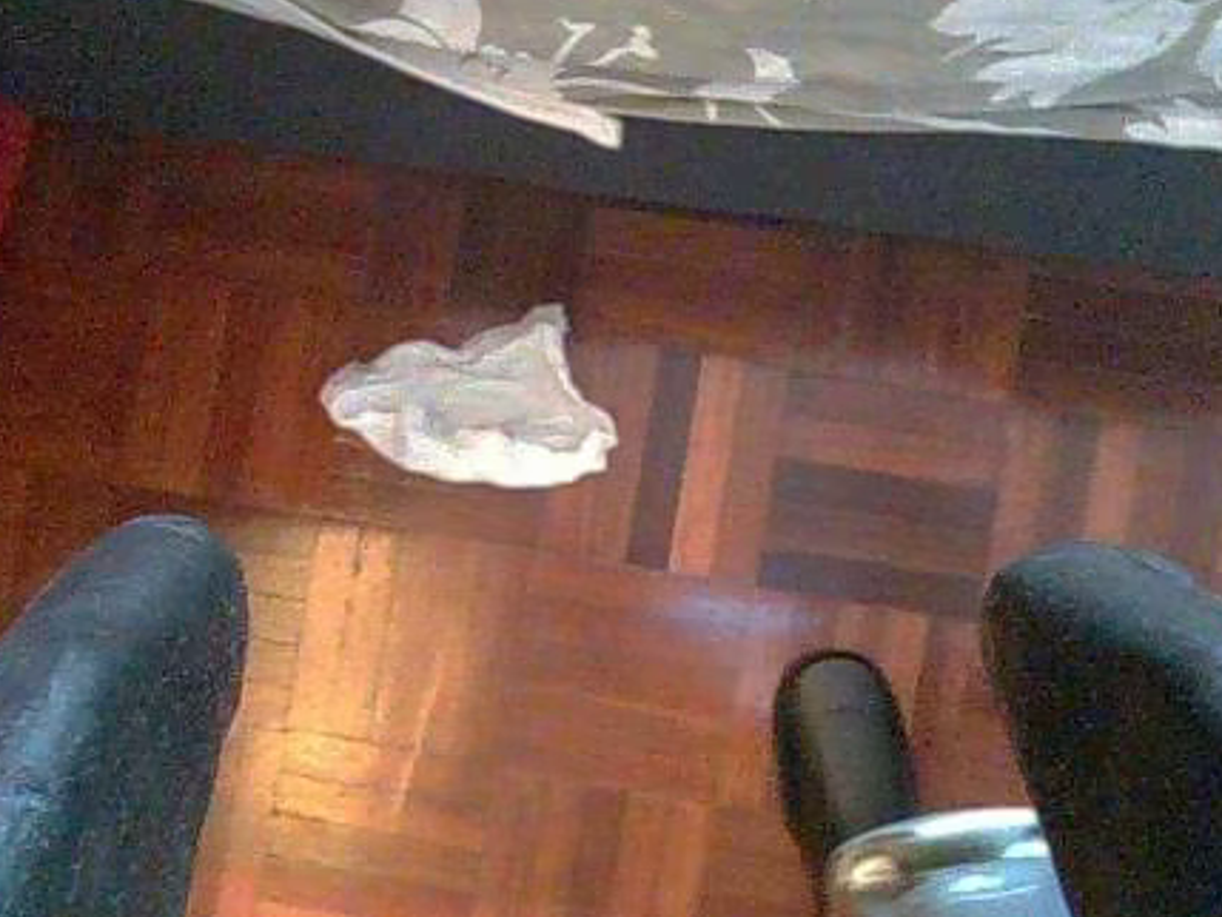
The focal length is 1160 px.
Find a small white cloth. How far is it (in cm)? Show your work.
Position in the image: (491, 411)
Opposite edges: (451, 348), (487, 483)
Span in the image = √((487 − 451)² + (483 − 348)²) = 140 px
Real span ≈ 8.2 cm
Depth = focal length × real span ÷ span in the image = 1160 × 8.2 ÷ 140 = 67.9 cm
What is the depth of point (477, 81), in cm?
44.7
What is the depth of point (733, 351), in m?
0.677
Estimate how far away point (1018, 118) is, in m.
0.425
